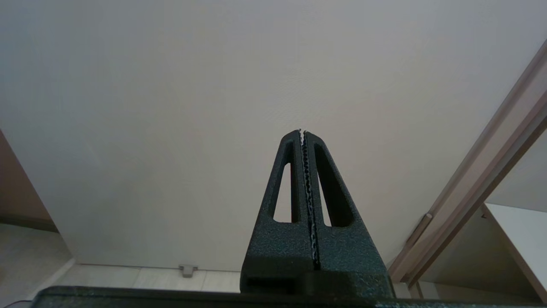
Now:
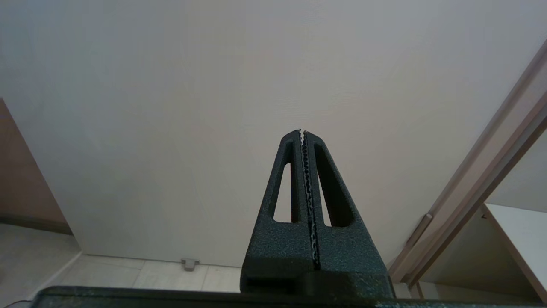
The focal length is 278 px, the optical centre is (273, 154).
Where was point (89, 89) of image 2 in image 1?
[83, 92]
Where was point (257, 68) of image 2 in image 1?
[254, 69]
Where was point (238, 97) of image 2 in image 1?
[235, 99]
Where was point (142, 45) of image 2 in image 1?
[137, 47]
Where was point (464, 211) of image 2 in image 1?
[463, 210]
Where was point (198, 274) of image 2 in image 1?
[196, 280]
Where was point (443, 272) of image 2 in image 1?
[443, 272]
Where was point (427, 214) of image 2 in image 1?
[427, 213]
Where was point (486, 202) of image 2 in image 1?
[486, 202]
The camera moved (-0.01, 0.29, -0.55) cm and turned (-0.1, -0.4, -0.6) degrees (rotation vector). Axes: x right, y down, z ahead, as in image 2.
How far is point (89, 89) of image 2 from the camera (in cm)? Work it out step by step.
In image 1: (83, 92)
Lens distortion: small
With the camera's turn undone = (83, 92) rotated by (0.1, 0.4, 0.6) degrees = (86, 90)
Shift in x = 86 - 89 = -3 px, too small to triangulate
Depth: about 52.2 cm
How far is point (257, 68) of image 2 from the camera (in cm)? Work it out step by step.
In image 1: (254, 69)
Lens distortion: small
With the camera's turn undone = (254, 69) rotated by (0.1, 0.4, 0.6) degrees = (257, 68)
Shift in x = 257 - 257 = 0 px, too small to triangulate
Depth: about 47.8 cm
